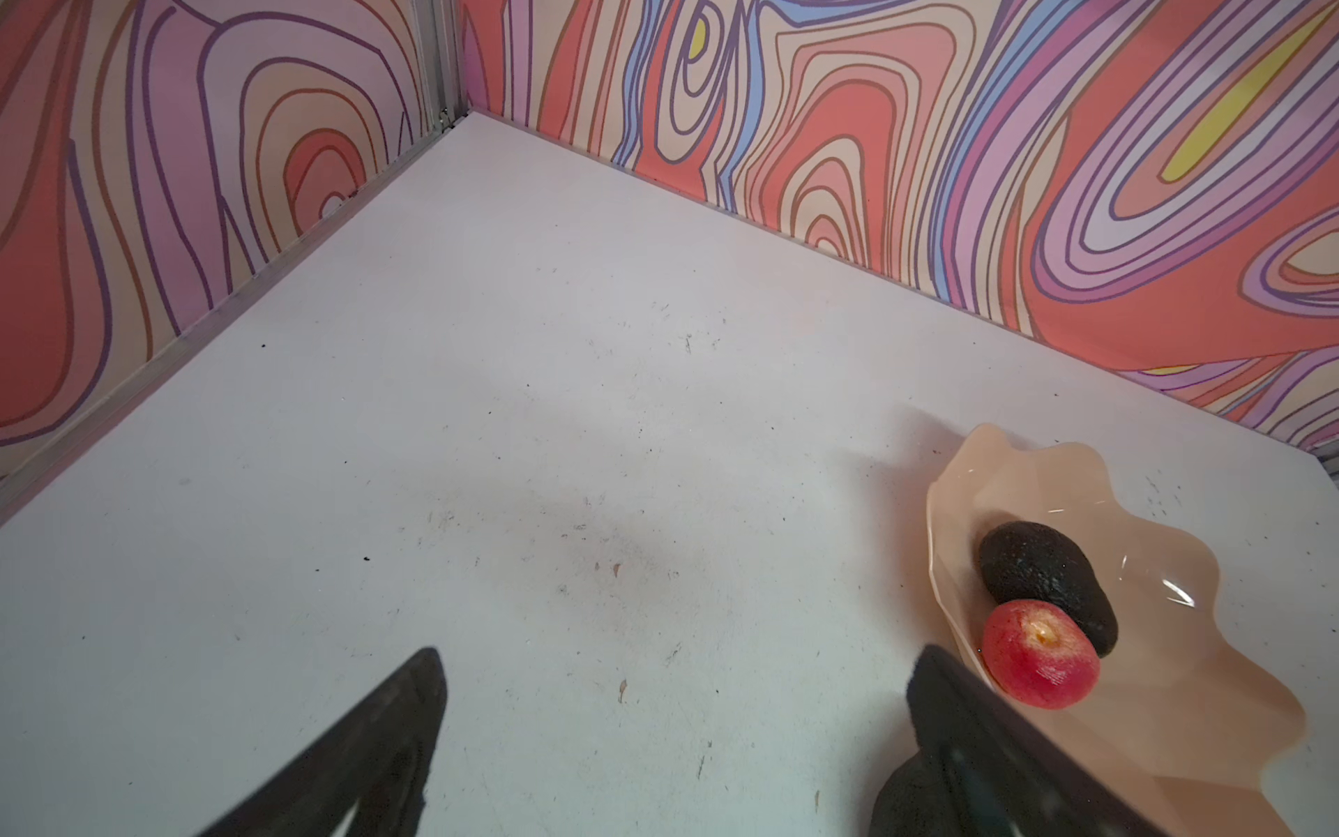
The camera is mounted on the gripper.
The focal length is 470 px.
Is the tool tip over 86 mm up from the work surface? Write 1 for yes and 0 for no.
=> 1
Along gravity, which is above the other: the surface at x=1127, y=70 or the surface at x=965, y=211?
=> the surface at x=1127, y=70
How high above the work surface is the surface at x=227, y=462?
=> 0 mm
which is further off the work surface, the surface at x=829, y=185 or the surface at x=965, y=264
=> the surface at x=829, y=185
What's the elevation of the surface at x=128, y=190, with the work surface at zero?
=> 49 mm
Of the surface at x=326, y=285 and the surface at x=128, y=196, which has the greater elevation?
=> the surface at x=128, y=196
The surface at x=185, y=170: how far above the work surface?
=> 44 mm
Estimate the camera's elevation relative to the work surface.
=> 300 mm
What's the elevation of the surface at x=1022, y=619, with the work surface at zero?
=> 56 mm
